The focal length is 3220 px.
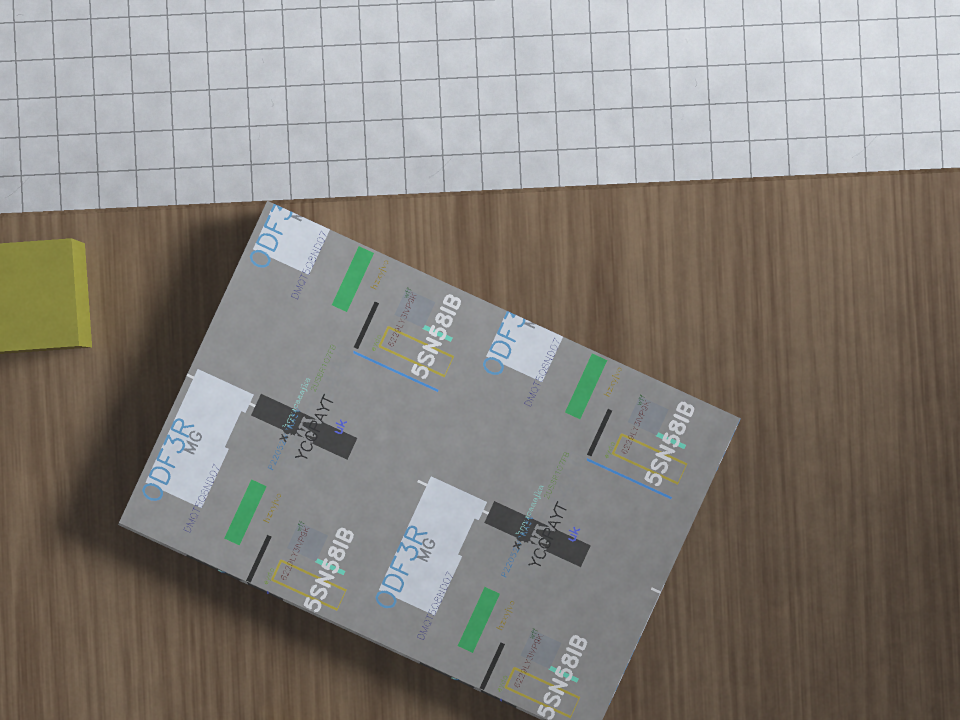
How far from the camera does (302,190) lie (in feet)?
6.342

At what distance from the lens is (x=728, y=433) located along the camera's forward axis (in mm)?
1263

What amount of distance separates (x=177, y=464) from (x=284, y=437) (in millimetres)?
43

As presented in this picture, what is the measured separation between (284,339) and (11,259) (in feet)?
0.363

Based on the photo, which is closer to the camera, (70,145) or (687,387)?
(687,387)

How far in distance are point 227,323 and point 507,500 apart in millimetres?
130

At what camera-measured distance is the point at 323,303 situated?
1.264m

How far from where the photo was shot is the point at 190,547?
1.263 metres

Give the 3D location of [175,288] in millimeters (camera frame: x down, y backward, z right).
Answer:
(-29, -1291, -122)

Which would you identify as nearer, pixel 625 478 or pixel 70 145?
pixel 625 478

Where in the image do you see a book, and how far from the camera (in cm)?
(428, 470), 126.3 cm

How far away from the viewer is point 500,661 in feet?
4.142

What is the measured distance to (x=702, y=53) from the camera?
193.4 cm

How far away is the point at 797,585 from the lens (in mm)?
1290

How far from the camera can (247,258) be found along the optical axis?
4.148 feet

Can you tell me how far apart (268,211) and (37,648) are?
199mm

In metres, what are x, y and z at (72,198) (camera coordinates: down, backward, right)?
(-0.097, -1.933, -0.245)
